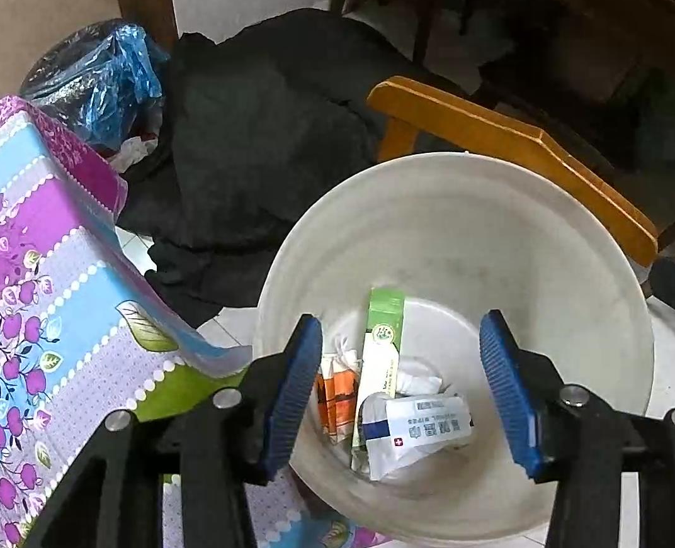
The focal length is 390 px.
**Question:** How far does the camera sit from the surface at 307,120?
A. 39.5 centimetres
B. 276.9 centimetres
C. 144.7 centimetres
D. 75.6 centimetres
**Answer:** D. 75.6 centimetres

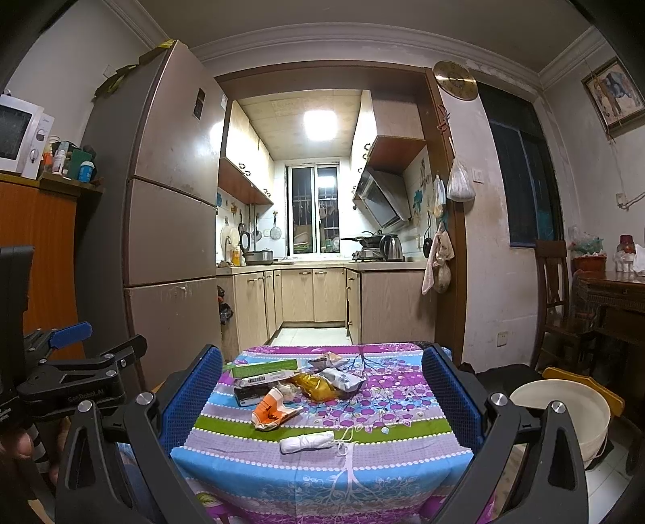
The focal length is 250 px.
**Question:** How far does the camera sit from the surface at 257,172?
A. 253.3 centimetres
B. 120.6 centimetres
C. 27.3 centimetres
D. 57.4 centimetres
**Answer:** A. 253.3 centimetres

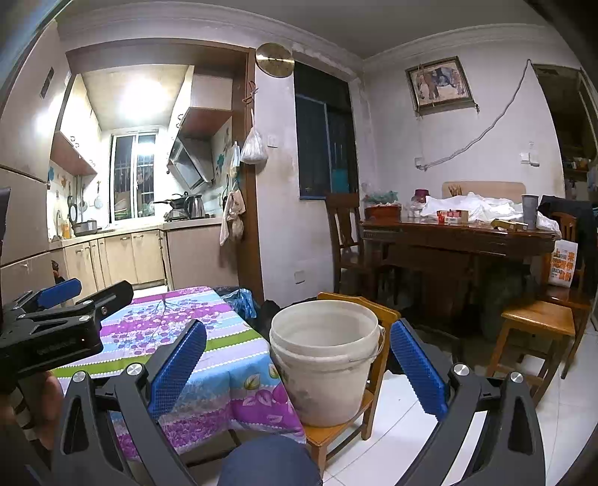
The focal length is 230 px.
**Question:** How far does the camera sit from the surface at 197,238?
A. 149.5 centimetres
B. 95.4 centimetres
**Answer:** A. 149.5 centimetres

